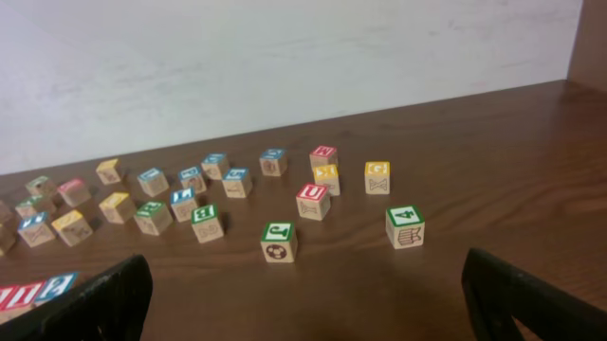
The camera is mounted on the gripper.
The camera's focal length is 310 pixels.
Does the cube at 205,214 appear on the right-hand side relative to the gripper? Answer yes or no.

No

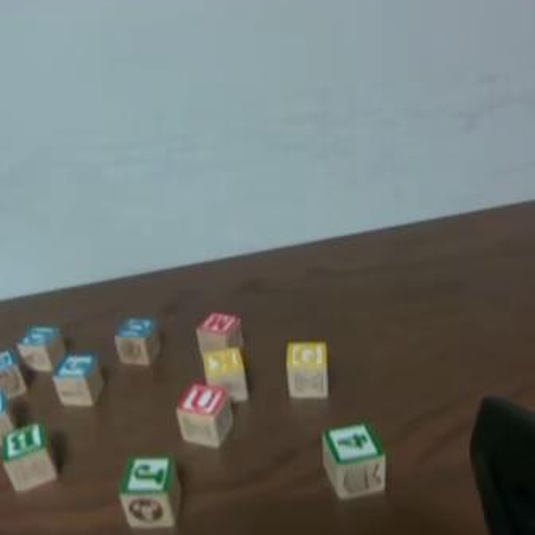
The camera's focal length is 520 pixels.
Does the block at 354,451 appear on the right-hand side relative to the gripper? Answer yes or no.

Yes

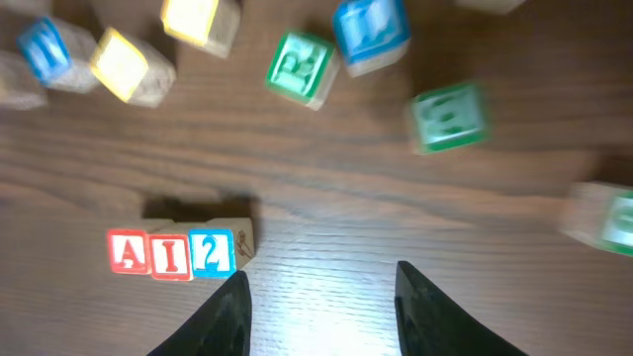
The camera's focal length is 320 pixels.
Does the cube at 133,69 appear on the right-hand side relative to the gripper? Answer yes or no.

No

